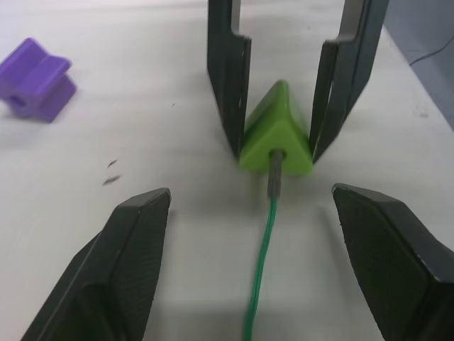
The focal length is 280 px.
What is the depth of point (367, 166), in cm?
12.3
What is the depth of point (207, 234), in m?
0.107
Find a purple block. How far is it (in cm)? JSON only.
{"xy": [37, 88], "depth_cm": 14.0}
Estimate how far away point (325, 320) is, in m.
0.088
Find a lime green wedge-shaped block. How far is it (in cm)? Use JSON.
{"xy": [274, 124], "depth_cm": 10.6}
